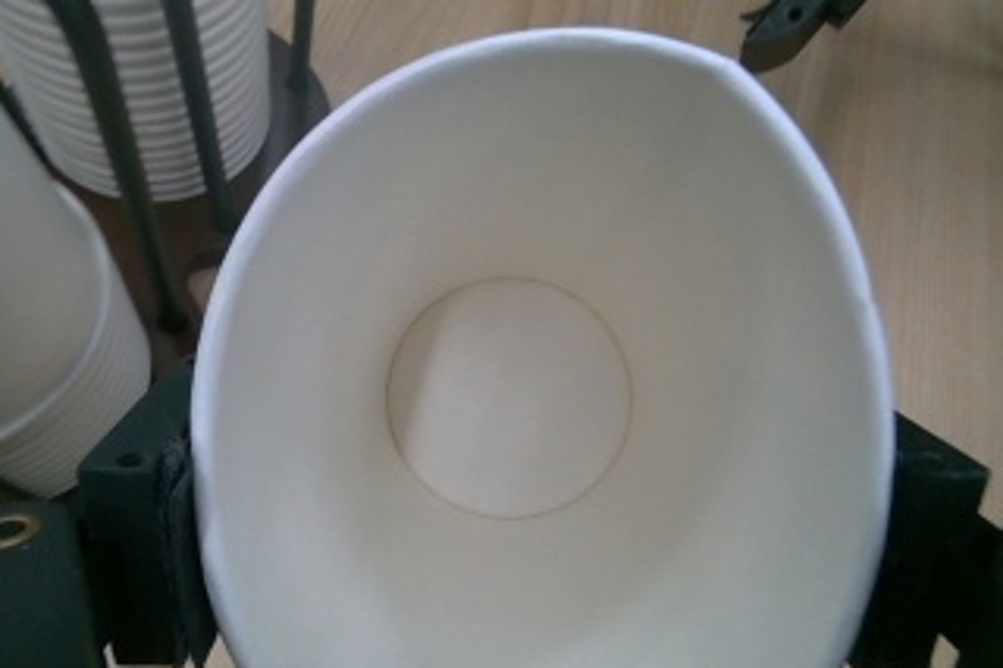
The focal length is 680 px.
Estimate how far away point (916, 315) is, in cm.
27.0
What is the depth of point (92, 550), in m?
0.07
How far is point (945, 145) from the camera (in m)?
0.31
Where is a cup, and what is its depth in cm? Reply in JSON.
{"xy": [540, 409], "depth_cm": 12.6}
